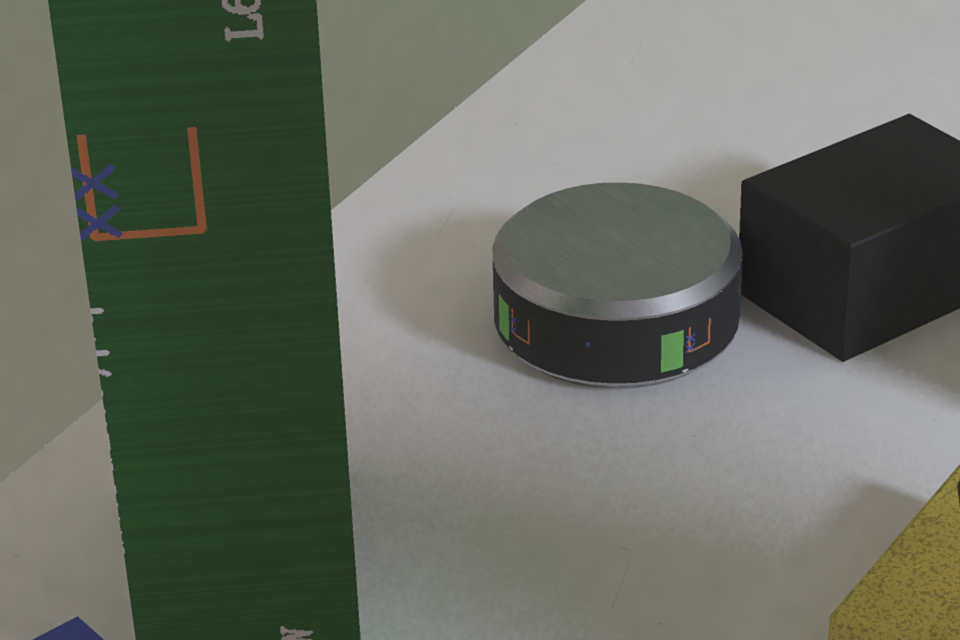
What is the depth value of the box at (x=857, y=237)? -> roughly 788 millimeters
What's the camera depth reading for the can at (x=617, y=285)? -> roughly 790 millimeters
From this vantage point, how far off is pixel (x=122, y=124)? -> roughly 476 millimeters
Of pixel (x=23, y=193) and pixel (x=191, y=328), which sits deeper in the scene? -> pixel (x=23, y=193)
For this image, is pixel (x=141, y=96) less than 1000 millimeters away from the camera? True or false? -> true
